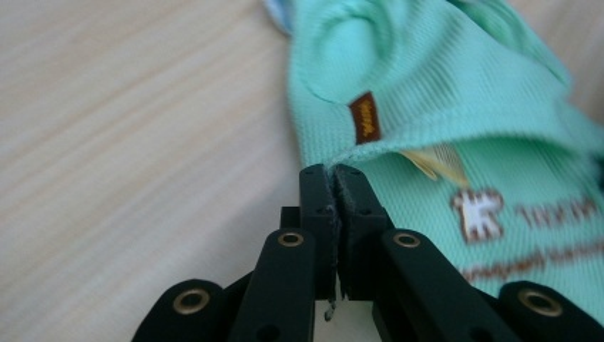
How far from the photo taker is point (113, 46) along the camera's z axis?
0.18 meters

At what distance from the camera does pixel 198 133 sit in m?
0.15

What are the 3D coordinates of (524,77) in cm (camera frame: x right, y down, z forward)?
(9.4, -4.0, 13.0)

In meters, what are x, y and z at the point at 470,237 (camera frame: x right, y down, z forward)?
(0.064, 0.025, 0.117)

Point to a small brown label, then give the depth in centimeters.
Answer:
(363, 117), 14.0 centimeters

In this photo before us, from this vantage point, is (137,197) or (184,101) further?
(184,101)

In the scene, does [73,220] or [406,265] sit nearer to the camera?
[406,265]

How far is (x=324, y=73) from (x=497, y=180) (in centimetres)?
9.7

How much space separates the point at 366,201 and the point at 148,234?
0.325 feet

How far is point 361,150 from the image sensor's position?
0.381 ft

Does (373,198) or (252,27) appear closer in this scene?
(373,198)

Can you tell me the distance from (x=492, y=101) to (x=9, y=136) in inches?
8.66

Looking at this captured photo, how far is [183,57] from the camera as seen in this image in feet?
0.57

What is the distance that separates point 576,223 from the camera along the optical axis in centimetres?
11.8

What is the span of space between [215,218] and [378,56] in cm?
11.8

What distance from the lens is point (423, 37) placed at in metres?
0.15

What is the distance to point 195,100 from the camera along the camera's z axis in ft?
0.53

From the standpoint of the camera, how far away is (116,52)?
0.17 metres
